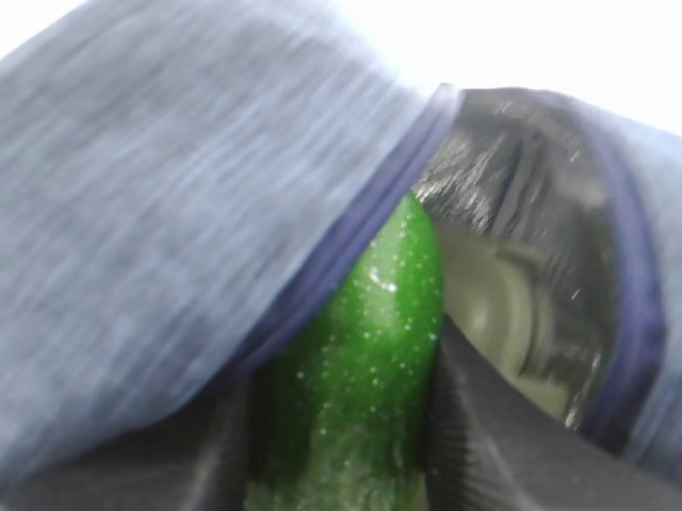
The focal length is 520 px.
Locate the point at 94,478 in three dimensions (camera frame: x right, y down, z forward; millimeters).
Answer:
(-29, 28, 61)

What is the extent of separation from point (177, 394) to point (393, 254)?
4.0 centimetres

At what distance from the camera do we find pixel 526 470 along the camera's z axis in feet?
0.206

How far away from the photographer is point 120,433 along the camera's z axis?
0.239ft

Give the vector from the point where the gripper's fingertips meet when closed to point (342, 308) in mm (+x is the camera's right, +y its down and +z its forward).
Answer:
(1, -14, -37)

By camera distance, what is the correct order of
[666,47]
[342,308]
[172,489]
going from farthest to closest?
[666,47]
[342,308]
[172,489]

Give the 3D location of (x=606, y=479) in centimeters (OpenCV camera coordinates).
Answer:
(3.0, 2.8, 6.1)

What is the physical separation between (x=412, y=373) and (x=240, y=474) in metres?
0.034

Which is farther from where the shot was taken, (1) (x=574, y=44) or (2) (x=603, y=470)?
(1) (x=574, y=44)

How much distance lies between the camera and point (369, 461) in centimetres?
8.8

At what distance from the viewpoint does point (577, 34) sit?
0.771 feet

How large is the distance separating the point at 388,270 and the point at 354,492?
0.038m

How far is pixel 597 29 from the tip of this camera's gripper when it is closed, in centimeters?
18.9

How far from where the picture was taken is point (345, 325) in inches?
3.32

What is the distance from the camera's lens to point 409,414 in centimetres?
9.1

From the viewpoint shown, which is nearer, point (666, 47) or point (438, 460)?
point (438, 460)

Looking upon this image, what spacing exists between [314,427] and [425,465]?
32mm

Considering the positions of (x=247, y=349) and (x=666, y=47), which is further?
(x=666, y=47)

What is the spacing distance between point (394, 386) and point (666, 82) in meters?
0.169

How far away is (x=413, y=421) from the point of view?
0.303 ft

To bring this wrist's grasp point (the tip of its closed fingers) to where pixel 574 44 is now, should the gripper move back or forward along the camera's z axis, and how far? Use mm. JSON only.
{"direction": "forward", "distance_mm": 114}

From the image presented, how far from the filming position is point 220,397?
82 mm

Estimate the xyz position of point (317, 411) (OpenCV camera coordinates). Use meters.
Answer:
(-0.004, 0.029, 0.086)

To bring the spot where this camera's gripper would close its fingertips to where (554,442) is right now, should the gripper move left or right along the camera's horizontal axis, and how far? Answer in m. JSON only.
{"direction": "right", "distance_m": 0.029}

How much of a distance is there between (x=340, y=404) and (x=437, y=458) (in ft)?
0.082

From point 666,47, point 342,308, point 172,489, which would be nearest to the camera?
point 172,489

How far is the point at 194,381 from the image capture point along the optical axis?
79 mm
